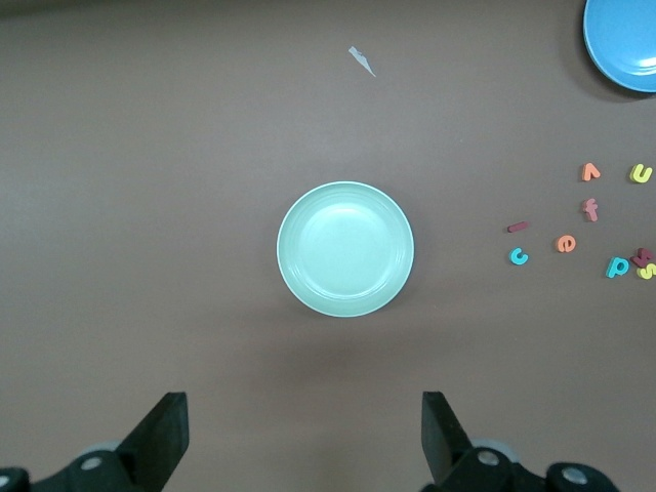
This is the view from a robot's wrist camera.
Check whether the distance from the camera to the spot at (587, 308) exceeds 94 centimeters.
No.
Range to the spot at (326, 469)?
63.3 centimeters.
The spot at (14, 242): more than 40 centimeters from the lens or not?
Yes.
